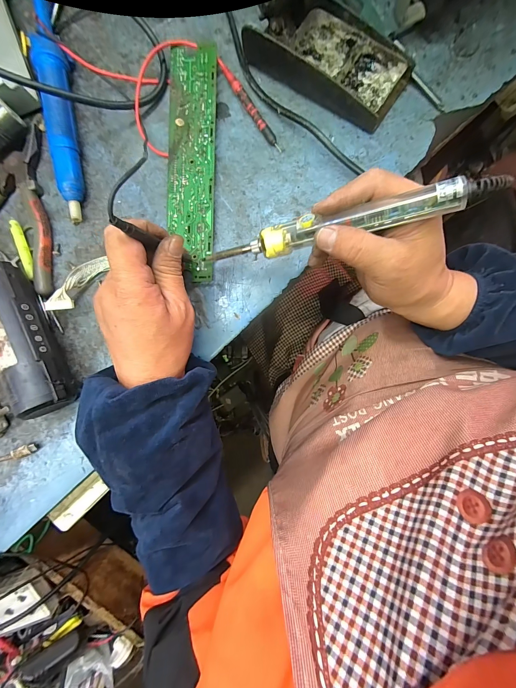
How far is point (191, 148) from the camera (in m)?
0.30
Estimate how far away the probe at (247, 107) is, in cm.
30.5
